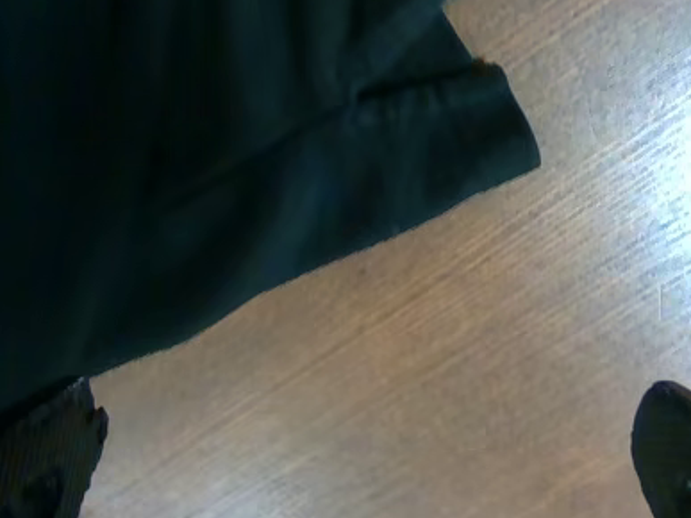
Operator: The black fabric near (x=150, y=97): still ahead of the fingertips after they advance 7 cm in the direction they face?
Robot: yes
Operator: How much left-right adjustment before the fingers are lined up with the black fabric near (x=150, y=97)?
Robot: 7 cm left
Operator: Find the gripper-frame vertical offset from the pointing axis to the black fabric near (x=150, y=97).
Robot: 2 cm up
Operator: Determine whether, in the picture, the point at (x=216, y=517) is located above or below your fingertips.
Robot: below
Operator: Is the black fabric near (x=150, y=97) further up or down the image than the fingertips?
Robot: up
